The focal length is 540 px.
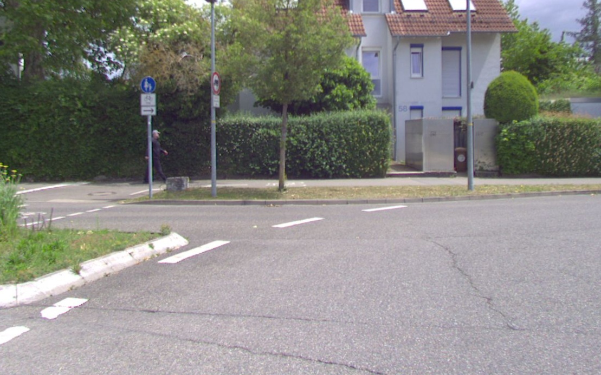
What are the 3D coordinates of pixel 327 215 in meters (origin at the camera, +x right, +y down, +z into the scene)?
(0.57, 0.57, 11.59)

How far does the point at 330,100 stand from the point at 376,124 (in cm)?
186

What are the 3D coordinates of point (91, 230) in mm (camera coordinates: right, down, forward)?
(-3733, 739, 9700)

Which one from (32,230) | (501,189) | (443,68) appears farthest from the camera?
(443,68)

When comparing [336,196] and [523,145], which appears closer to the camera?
[336,196]

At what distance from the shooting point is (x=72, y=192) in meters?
16.1

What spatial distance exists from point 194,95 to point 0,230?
11042 mm

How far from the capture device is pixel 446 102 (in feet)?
81.6

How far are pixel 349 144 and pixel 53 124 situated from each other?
10.1 meters

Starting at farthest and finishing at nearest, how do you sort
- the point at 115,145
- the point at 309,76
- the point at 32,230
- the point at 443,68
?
the point at 443,68 → the point at 115,145 → the point at 309,76 → the point at 32,230

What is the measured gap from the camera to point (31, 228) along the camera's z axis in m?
10.1

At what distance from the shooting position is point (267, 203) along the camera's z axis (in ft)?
43.9

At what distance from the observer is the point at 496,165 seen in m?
20.3

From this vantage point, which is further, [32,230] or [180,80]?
[180,80]

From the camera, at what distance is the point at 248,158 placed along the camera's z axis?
751 inches

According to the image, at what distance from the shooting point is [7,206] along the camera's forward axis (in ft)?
25.9

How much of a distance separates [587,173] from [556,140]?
181 cm

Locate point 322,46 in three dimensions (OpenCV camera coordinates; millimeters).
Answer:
(544, -3439, 13275)

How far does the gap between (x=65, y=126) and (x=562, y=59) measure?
36529mm

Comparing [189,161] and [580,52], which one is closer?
[189,161]

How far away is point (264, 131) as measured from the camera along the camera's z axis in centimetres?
1875

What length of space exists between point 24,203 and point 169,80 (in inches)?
414

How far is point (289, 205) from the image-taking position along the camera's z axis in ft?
43.8
